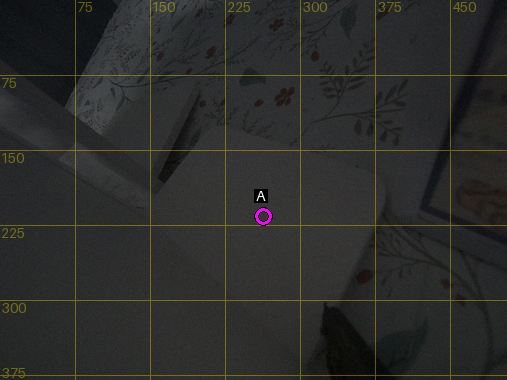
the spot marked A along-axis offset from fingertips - 7.2 centimetres
